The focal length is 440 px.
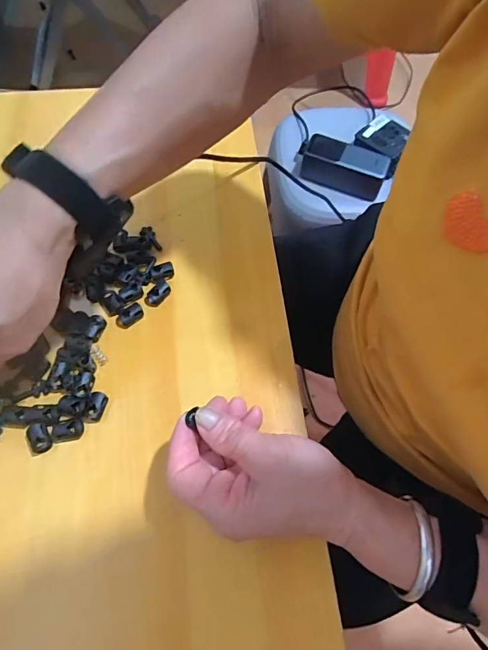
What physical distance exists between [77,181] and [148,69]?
81mm

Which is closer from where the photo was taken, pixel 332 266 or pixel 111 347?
pixel 111 347

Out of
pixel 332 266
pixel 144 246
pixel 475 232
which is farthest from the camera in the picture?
pixel 332 266

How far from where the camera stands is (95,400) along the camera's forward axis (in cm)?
33.0

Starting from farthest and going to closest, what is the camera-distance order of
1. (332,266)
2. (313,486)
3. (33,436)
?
(332,266)
(33,436)
(313,486)

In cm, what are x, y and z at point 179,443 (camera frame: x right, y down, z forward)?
(-3.9, 7.3, 26.8)

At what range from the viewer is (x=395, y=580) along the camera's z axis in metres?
0.243

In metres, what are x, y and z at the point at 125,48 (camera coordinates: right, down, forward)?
(-0.413, -0.974, 1.554)

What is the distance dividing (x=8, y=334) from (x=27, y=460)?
0.114 metres

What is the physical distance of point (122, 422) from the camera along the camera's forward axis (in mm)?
331

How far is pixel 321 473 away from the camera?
24.5 centimetres

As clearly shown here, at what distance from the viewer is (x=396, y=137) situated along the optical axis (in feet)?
2.338

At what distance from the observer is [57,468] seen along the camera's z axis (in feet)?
1.044

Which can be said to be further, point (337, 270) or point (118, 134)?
point (337, 270)

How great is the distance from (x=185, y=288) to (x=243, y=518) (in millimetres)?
203

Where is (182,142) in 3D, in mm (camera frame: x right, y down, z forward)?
(-39, -117, 281)

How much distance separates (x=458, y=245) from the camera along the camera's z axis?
0.685 ft

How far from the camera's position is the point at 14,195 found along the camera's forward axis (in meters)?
0.254

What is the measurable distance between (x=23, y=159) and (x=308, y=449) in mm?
238

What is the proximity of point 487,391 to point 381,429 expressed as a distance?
0.596 feet

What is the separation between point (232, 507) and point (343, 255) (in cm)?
30.9

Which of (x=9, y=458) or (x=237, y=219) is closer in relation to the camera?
(x=9, y=458)

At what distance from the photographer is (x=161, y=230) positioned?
41.3 centimetres
